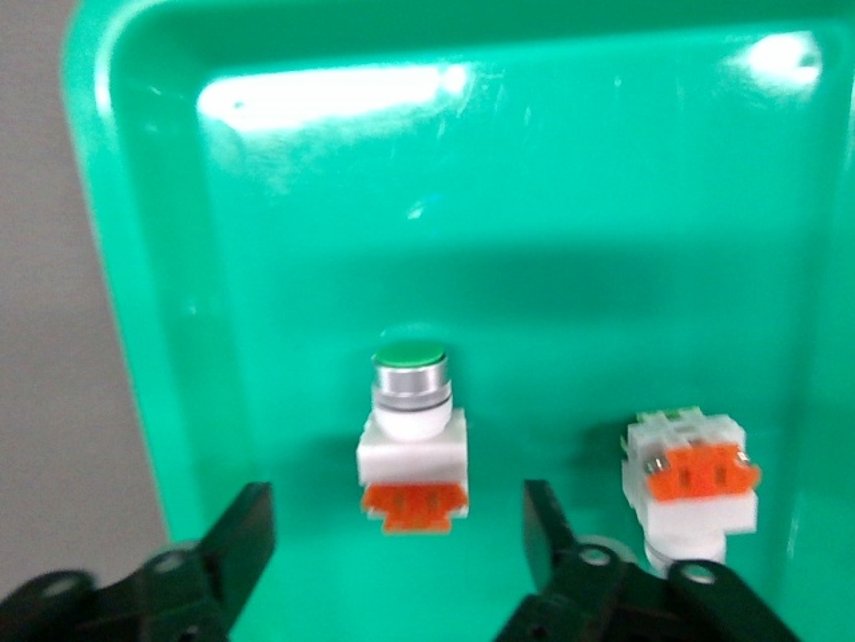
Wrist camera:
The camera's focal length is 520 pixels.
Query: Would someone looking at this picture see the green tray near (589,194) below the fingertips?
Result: no
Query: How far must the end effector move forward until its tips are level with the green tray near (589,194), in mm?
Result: 19 millimeters
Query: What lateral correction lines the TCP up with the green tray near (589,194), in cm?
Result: right: 6 centimeters
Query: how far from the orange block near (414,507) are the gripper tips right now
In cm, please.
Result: 1 centimeter
